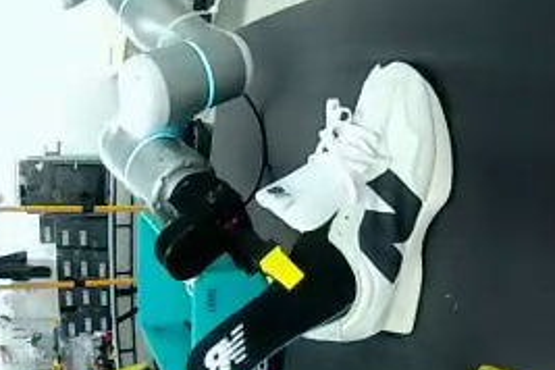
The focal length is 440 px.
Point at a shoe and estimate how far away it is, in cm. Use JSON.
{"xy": [375, 177], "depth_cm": 40.5}
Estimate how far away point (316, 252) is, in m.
0.435
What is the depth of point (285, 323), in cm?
40.1
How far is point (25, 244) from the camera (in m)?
2.846
